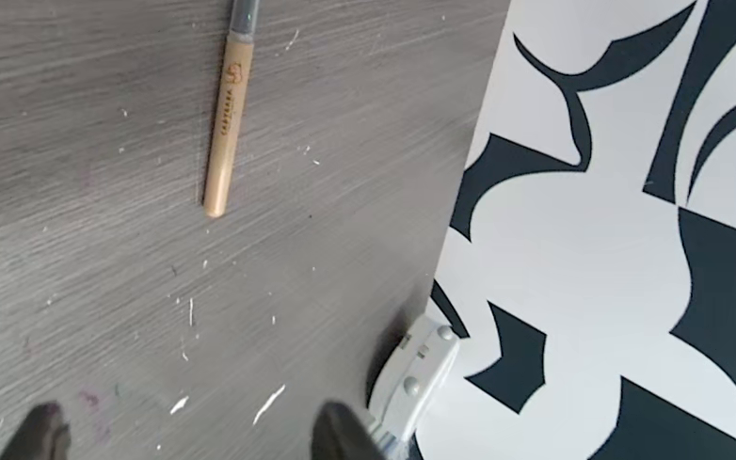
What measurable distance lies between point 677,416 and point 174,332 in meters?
0.536

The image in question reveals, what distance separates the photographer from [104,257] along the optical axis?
0.245m

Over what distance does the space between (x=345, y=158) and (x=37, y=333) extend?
0.738ft

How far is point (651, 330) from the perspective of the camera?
693mm

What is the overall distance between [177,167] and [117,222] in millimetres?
36

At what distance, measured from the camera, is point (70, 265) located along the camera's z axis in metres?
0.230

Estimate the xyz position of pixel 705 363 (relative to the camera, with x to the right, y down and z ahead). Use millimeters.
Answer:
(271, 95, 682)

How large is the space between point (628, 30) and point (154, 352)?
0.495m

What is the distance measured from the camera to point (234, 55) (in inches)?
9.94

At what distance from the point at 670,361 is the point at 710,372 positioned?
0.089 ft

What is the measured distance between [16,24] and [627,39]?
56.2 centimetres

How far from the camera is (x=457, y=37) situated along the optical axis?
499 mm

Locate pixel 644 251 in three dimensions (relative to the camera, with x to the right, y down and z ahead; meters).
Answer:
(0.231, 0.008, 0.672)

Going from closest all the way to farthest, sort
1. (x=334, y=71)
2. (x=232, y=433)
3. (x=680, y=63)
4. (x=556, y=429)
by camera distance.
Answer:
1. (x=334, y=71)
2. (x=232, y=433)
3. (x=680, y=63)
4. (x=556, y=429)

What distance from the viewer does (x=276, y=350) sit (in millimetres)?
433

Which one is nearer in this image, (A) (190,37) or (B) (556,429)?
(A) (190,37)

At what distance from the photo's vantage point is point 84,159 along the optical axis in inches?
8.39

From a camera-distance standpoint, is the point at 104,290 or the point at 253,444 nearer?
the point at 104,290

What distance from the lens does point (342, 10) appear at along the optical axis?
33.3 cm

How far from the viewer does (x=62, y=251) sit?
22.3cm

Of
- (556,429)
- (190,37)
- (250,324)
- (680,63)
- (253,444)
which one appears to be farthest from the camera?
(556,429)

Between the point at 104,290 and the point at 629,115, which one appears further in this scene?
the point at 629,115

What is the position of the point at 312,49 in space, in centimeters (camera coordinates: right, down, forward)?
(-2.7, -8.6, 32.2)
